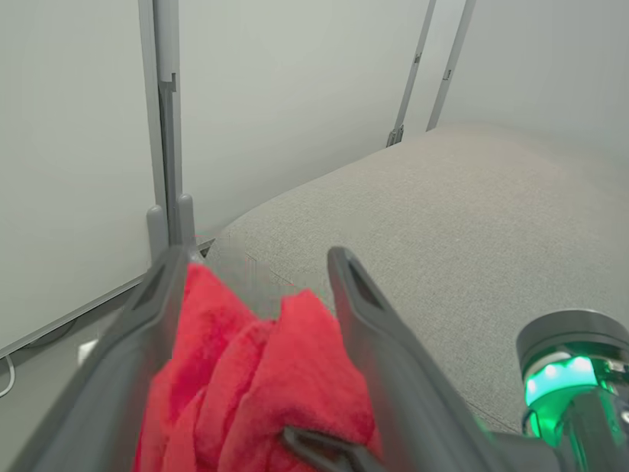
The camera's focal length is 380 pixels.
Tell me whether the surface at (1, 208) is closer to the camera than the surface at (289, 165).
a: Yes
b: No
a
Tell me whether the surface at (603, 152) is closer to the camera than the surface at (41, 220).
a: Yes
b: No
b
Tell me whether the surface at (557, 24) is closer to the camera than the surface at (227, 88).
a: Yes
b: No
b
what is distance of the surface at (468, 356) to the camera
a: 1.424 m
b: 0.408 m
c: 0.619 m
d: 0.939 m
b
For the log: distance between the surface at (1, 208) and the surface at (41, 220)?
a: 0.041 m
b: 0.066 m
b
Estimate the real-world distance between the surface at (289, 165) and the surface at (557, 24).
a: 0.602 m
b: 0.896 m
b
